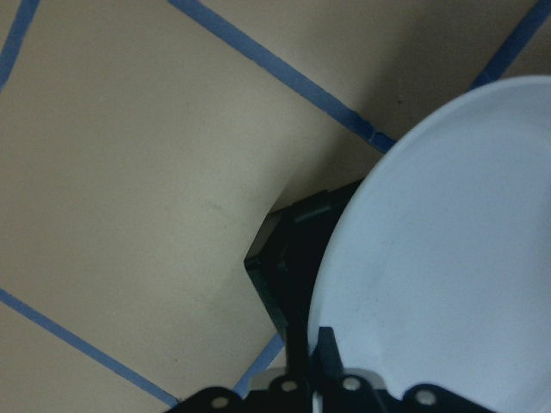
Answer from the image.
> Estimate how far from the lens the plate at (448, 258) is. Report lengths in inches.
7.7
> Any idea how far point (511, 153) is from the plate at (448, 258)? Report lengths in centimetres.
5.6
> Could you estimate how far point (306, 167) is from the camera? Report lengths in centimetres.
23.3
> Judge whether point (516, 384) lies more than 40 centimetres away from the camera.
nope
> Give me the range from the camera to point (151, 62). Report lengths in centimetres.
22.6
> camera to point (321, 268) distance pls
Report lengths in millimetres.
173
